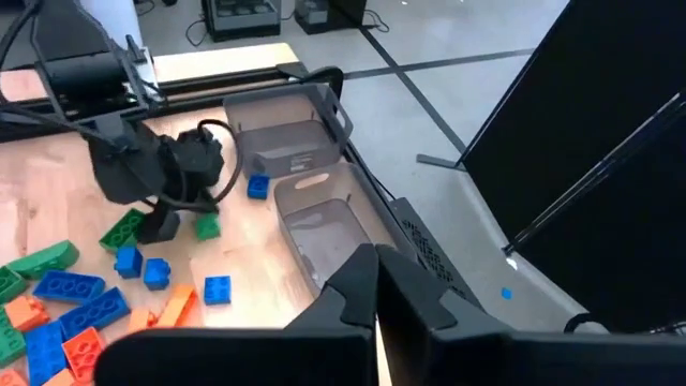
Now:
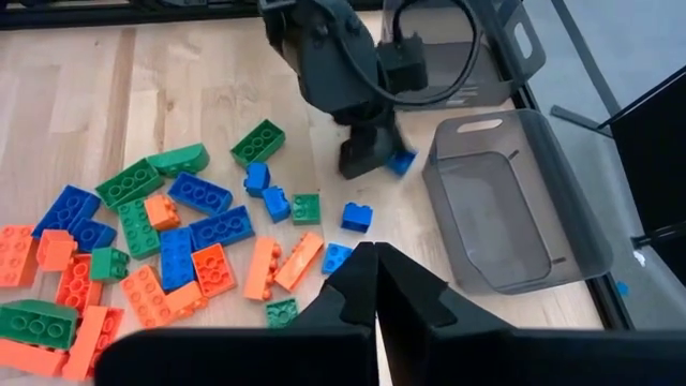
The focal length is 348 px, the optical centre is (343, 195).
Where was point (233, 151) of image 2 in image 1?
[102, 241]
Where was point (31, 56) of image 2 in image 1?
out of view
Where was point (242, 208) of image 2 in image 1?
[115, 289]
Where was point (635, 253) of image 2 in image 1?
[507, 260]
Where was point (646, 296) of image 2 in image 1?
[525, 294]
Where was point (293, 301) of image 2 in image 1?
hidden
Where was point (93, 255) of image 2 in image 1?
out of view
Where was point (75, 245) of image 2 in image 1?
out of view
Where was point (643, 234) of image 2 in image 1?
[508, 243]
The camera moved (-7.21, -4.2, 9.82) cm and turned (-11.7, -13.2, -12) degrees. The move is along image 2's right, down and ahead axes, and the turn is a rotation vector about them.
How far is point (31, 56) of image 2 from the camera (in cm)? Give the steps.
In image 1: out of view, so can't triangulate
Estimated depth ≈ 48.0 cm
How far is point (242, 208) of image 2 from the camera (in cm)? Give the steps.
In image 1: (115, 289)
Lens distortion: small
Corrected for the turn = (115, 289) rotated by (11.7, 13.2, 12) degrees = (214, 175)
Disparity in y = 175 - 208 = -33 px
Pixels from centre = 175 - 195 = -20 px
Depth = (focal length × move down - pixels from centre × move ahead) / disparity = (348 × (-4.2) - (-20) × 9.82) / (-33) = (-1461.6 - (-196.4)) / (-33) = -1265.2 / (-33) = 38.3 cm
